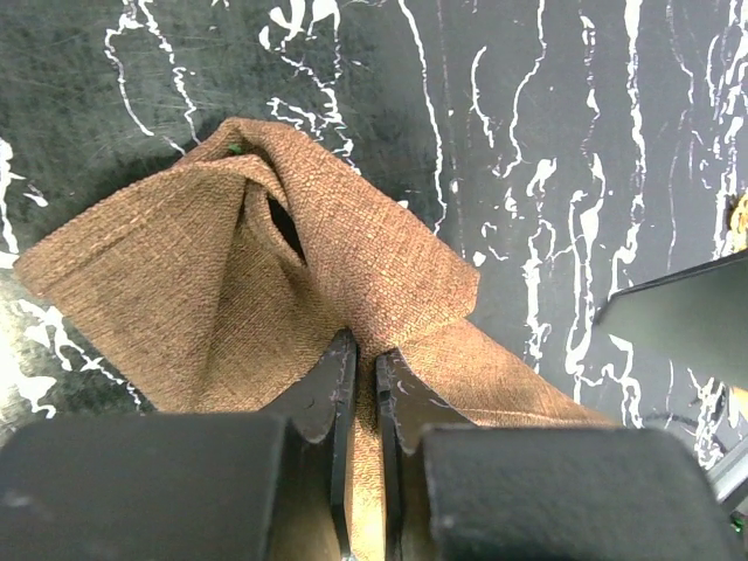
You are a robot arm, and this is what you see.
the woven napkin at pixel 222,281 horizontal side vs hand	left
